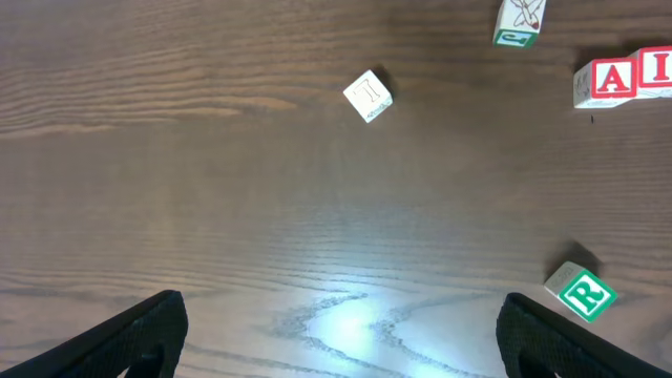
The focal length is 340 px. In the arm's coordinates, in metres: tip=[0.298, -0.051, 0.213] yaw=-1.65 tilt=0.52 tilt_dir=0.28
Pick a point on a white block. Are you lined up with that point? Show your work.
White block: at (605, 80)
Spot straight below the gripper: (385, 233)
Error right in the image ≈ 0.162 m
Error up in the image ≈ 0.120 m
Image right, in the arm's axes = (cos(yaw), sin(yaw)) = (cos(-1.65), sin(-1.65)) = (-0.079, -0.997)
Image up, in the arm's axes = (-sin(yaw), cos(yaw)) = (0.997, -0.079)
Move = error right · image right + error up · image up = 0.162 · (-0.079, -0.997) + 0.120 · (0.997, -0.079) = (0.107, -0.171) m
Target = tip + move = (0.298, -0.051) + (0.107, -0.171) = (0.405, -0.222) m
Distance to move = √(0.107² + (-0.171)²) = 0.202 m
Lined up (within 0.02 m)? 0.202 ≥ 0.02, so no
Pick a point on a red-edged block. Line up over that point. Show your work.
Red-edged block: at (654, 57)
Spot straight below the gripper: (385, 233)
Error right in the image ≈ 0.194 m
Error up in the image ≈ 0.135 m
Image right, in the arm's axes = (cos(yaw), sin(yaw)) = (cos(-1.65), sin(-1.65)) = (-0.079, -0.997)
Image up, in the arm's axes = (-sin(yaw), cos(yaw)) = (0.997, -0.079)
Move = error right · image right + error up · image up = 0.194 · (-0.079, -0.997) + 0.135 · (0.997, -0.079) = (0.119, -0.204) m
Target = tip + move = (0.298, -0.051) + (0.119, -0.204) = (0.417, -0.255) m
Distance to move = √(0.119² + (-0.204)²) = 0.236 m
Lined up already (within 0.02 m)? 0.236 ≥ 0.02, so no
